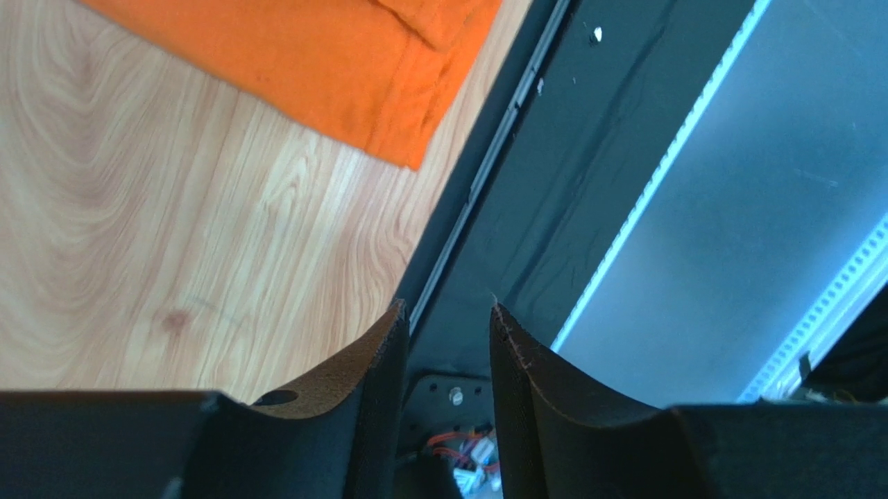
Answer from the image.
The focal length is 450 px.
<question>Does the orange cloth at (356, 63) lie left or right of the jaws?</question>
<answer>left</answer>
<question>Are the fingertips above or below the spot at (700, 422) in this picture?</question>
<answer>above</answer>
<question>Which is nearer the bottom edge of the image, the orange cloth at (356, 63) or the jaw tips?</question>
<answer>the jaw tips</answer>
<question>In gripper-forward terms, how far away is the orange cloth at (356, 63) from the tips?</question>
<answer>roughly 119 millimeters</answer>
